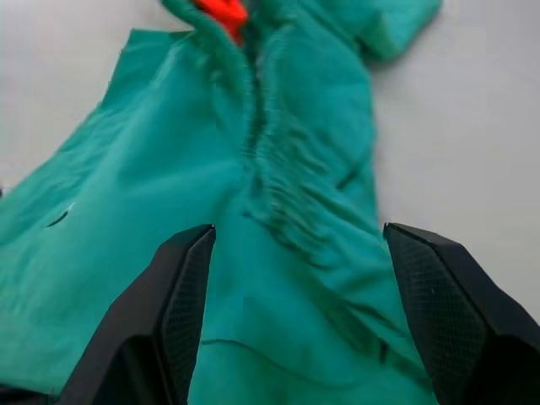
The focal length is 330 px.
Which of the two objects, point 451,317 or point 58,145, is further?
point 58,145

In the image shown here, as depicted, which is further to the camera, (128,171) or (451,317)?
(128,171)

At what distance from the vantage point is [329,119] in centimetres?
19.9

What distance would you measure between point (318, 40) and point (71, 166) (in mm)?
181

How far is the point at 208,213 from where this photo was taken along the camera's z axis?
0.496 ft

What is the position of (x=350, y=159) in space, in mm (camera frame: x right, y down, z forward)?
(49, -25, 192)

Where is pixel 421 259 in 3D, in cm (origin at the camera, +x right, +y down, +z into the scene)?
(3.8, 1.4, 8.1)

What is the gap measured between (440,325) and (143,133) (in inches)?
6.58

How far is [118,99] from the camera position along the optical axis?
0.245 metres

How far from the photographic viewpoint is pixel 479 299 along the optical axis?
63 mm

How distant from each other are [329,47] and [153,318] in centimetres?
20.7

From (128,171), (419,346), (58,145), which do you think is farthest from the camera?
(58,145)

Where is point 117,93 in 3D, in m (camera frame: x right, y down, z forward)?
(-0.110, -0.082, 0.246)

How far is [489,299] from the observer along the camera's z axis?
0.063 metres

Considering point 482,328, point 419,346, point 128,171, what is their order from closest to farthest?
1. point 482,328
2. point 419,346
3. point 128,171

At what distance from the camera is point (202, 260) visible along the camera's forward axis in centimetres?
8.8

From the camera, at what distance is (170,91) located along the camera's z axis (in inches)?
7.70

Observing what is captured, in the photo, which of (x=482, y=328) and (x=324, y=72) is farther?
(x=324, y=72)

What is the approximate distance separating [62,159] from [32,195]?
0.031m

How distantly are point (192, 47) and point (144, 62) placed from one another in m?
0.057

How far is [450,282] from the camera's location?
6.9cm

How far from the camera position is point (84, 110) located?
26.4cm

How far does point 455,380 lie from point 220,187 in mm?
117
